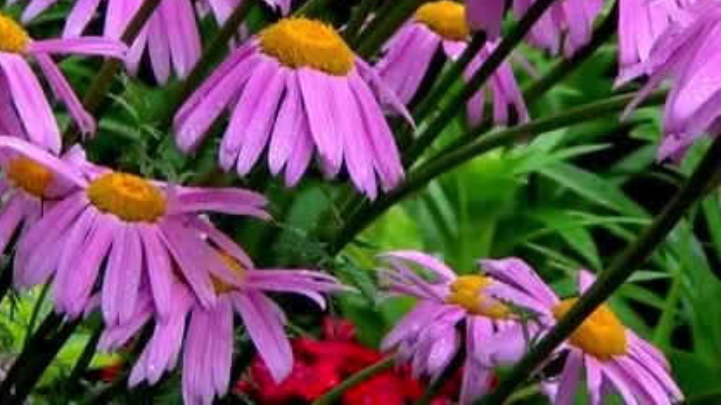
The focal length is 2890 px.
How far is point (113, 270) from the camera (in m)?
0.545
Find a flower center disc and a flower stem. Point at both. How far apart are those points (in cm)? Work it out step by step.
Flower center disc: pixel (308, 45), depth ~ 56.4 cm
Flower stem: pixel (540, 4), depth ~ 57.9 cm
Difference in the image plane ~ 4.8 cm
Depth difference = 57.9 - 56.4 = 1.5 cm
Straight-line distance = sqrt(difference in the image plane**2 + depth difference**2) = sqrt(4.8**2 + 1.5**2) = 5.0 cm
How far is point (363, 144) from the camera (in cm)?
55.6
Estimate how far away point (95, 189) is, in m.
0.554
